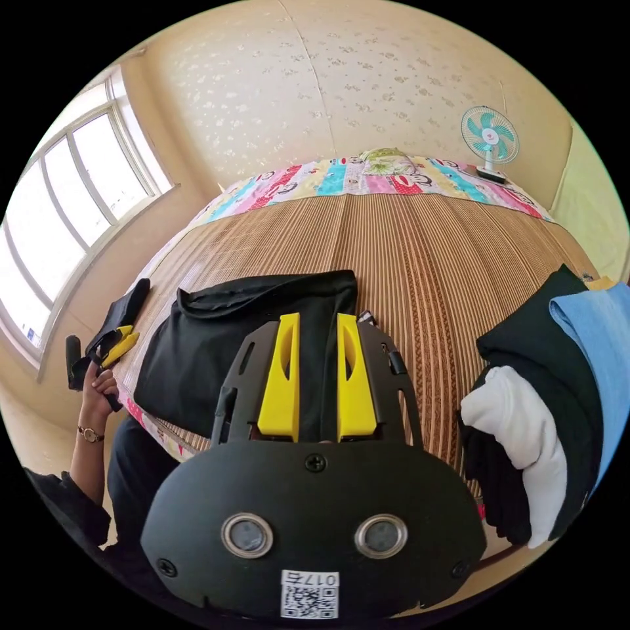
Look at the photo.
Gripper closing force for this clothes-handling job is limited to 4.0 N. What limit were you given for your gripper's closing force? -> 4.0 N
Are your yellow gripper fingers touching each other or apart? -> Apart
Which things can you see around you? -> I can see a bed with a striped mat, black, white and blue clothes, a fan, a window, colourful patterned bedding and a person's hand holding a gripper.
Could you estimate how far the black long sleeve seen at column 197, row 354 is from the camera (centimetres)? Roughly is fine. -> roughly 32 cm
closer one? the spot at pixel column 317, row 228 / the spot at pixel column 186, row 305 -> the spot at pixel column 186, row 305
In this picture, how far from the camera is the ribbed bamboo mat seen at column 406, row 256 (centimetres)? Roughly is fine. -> roughly 37 cm
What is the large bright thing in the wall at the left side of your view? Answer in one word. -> Window
